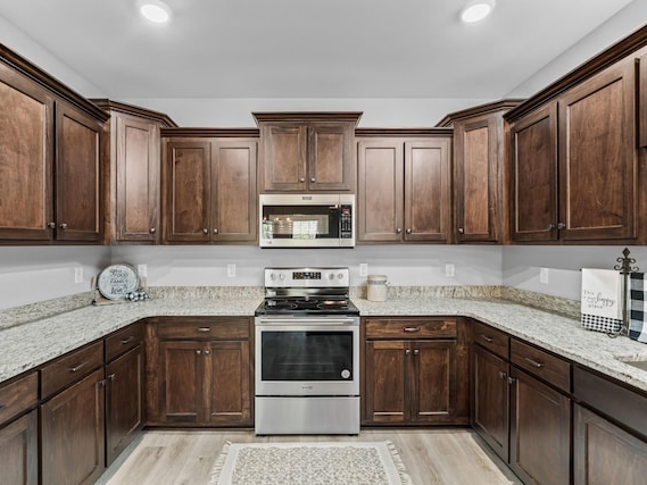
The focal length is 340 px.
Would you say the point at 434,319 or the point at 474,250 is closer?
the point at 434,319

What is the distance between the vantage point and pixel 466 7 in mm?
2039

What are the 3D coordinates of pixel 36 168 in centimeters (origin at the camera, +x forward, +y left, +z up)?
(186, 160, 41)

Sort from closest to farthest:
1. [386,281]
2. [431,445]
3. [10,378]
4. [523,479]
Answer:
[10,378] → [523,479] → [431,445] → [386,281]

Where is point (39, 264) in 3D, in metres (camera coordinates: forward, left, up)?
(2.31, 1.97, -0.15)

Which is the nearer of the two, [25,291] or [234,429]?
[25,291]

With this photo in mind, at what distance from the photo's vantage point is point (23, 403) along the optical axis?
140 centimetres

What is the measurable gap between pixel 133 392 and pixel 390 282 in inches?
88.5

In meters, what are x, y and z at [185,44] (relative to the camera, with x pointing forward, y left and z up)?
(2.36, 0.96, 1.38)

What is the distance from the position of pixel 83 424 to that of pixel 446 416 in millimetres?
2385

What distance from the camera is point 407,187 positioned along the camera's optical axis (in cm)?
291

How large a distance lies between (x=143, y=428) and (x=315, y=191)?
2.25 metres

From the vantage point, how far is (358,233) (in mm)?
2895

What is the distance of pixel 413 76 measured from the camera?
9.42ft

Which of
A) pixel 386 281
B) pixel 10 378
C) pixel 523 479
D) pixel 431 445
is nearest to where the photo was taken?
pixel 10 378

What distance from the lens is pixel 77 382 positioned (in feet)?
5.75

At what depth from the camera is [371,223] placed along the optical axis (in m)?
2.91

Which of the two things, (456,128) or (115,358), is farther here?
(456,128)

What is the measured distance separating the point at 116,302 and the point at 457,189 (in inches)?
118

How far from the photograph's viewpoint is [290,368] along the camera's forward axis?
253cm

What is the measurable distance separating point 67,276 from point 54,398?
1.30 meters

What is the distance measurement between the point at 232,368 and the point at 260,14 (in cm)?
240

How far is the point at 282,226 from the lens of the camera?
280cm
